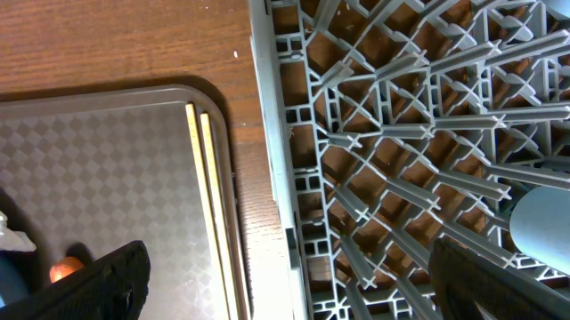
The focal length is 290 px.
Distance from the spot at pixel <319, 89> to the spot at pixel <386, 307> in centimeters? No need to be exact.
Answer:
24cm.
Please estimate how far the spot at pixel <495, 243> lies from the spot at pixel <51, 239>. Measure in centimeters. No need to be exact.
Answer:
46cm.
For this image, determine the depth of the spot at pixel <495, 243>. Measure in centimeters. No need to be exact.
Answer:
29cm.
